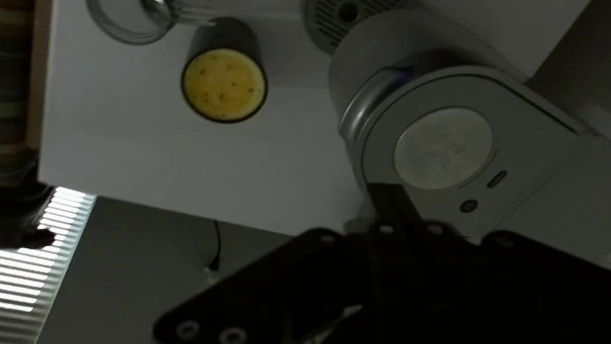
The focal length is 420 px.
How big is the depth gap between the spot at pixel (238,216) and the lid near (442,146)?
461 millimetres
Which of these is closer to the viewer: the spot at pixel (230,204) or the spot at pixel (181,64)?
the spot at pixel (181,64)
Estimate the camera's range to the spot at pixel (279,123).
608 millimetres
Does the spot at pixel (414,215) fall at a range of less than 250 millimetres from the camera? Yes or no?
yes
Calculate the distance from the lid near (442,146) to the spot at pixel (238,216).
510 millimetres
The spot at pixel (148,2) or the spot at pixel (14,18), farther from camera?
the spot at pixel (14,18)
